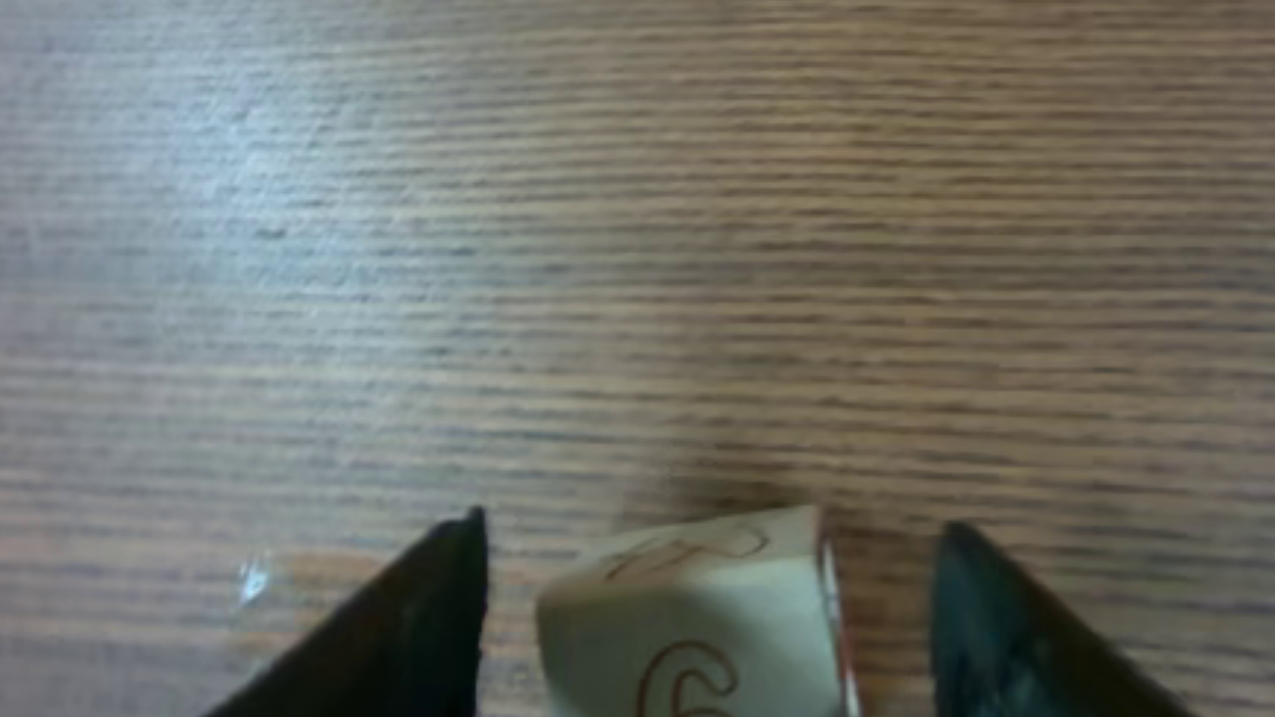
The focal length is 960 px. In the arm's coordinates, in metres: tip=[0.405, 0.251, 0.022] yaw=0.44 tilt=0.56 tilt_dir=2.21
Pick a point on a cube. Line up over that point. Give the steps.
Cube: pixel (694, 647)
Where the gripper would land: (705, 567)
Gap right in the picture ≈ 0.000 m
Gap up in the picture ≈ -0.007 m
Picture right, in the arm's axes = (cos(yaw), sin(yaw)) = (cos(0.44), sin(0.44)) = (0.905, 0.426)
Picture up, in the arm's axes = (-sin(yaw), cos(yaw)) = (-0.426, 0.905)
Move = gap right × picture right + gap up × picture up = 0.000 × (0.905, 0.426) + (-0.007) × (-0.426, 0.905) = (0.003, -0.006) m
New position = tip + move = (0.405, 0.251) + (0.003, -0.006) = (0.408, 0.245) m
Distance to move = √(0.003² + (-0.006)²) = 0.007 m
Already lined up (within 0.02 m)? 0.007 < 0.02, so yes
